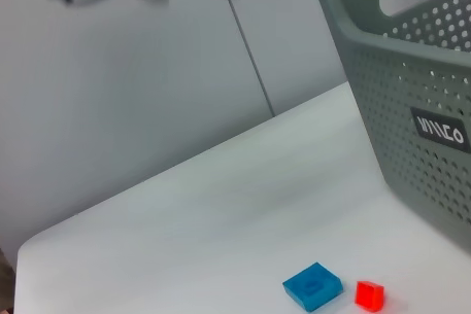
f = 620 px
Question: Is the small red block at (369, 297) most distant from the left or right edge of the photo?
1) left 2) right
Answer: 1

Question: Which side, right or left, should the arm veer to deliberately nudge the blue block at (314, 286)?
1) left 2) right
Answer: 2

